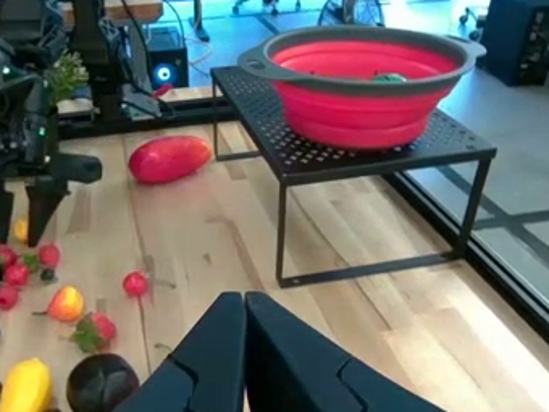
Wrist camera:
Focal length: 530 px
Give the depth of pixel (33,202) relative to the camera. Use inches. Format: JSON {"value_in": 22.0}
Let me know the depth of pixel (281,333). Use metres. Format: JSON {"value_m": 0.084}
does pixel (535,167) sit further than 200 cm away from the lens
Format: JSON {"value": true}
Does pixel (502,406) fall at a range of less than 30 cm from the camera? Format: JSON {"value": false}
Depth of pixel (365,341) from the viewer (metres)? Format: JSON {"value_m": 0.493}
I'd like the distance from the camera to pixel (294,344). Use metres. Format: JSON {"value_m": 0.080}
